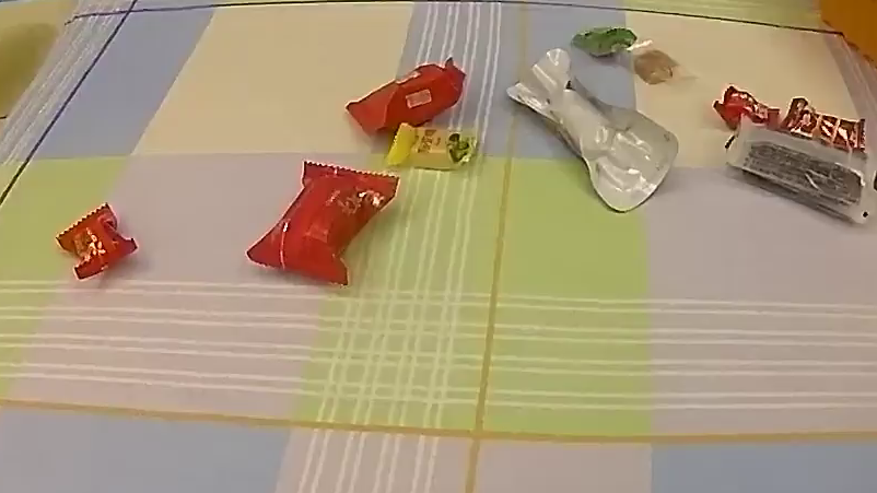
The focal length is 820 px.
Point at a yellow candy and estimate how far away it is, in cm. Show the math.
Location: (432, 147)
Opposite edges: (388, 146), (473, 152)
Size in pixels = √((473 − 388)² + (152 − 146)²) = 85 px
Actual size ≈ 4.6 cm
Distance = focal length × actual size / size in pixels = 820 × 4.6 / 85 = 44.4 cm
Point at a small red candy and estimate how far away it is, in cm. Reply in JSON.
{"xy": [97, 242], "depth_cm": 36.0}
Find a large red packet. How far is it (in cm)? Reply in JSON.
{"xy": [323, 223], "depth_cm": 35.9}
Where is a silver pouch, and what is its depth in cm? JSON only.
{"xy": [601, 133], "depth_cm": 42.1}
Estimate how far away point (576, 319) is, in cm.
36.9
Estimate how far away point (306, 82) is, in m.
0.472
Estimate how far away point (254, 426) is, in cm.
32.5
